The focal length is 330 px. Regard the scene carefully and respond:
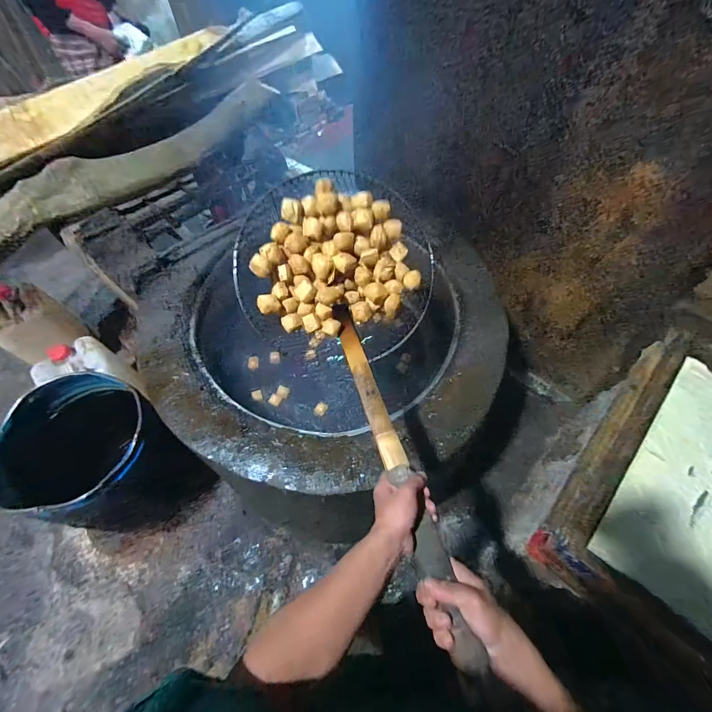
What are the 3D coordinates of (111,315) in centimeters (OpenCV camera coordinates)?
(-118.8, -19.4, 162.4)

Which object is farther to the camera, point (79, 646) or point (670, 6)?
point (79, 646)

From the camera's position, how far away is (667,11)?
745 mm

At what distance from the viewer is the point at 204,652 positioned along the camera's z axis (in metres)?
1.12

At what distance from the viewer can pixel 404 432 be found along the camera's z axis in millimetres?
821

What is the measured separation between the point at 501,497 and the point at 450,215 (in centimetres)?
112.7

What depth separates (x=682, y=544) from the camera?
2.006 feet

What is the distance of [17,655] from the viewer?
1155 millimetres

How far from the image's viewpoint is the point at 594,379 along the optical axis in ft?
4.51

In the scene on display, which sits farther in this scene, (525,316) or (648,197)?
(525,316)

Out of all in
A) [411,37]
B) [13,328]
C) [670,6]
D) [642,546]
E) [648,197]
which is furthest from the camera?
[13,328]

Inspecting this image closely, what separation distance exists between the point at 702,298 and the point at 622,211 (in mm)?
343

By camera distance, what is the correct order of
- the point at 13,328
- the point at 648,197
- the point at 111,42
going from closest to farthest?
the point at 648,197, the point at 13,328, the point at 111,42

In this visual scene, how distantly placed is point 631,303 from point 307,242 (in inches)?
43.80

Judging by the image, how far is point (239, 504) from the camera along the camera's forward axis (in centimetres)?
126.5

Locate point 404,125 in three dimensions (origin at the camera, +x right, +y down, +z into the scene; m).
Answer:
(0.194, -0.916, 1.328)

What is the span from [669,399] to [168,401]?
3.776 ft

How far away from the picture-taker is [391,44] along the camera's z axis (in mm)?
1193

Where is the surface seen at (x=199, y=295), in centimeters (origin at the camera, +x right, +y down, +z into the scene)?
(-49.7, -19.2, 105.8)

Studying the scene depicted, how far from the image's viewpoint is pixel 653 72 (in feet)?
2.65

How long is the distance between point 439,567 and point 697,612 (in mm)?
497

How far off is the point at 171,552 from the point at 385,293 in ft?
4.15
